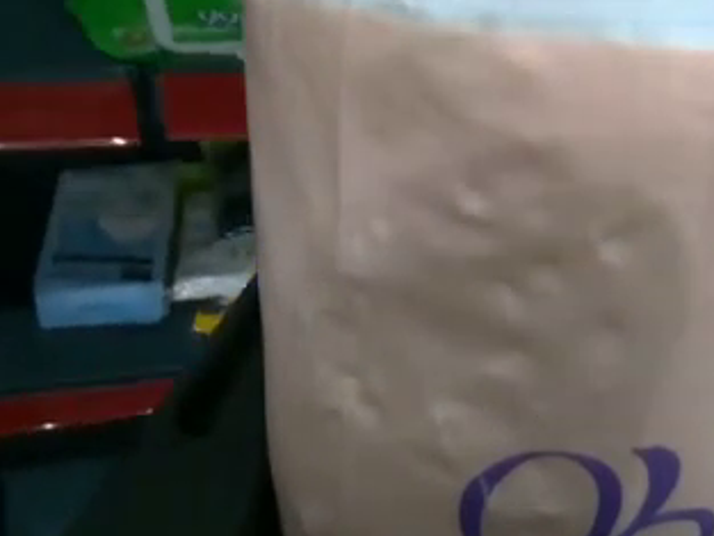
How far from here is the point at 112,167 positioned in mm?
892

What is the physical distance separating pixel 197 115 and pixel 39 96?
87mm

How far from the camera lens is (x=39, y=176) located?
925 mm

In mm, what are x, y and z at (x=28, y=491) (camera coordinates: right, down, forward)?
(-457, 318, 1183)

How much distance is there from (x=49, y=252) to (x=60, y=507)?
0.48 metres

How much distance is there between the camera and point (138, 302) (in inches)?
33.18

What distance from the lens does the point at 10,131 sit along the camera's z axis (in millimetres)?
489

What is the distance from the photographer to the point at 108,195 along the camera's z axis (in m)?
0.88

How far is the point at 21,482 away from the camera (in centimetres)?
118.7

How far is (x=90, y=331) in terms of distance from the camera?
2.812 ft

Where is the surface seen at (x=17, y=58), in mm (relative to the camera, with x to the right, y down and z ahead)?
(-197, -125, 484)

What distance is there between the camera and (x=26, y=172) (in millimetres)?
924

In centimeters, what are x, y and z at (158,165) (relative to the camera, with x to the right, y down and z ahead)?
(-21.9, -11.7, 90.2)

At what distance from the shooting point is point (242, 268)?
845mm
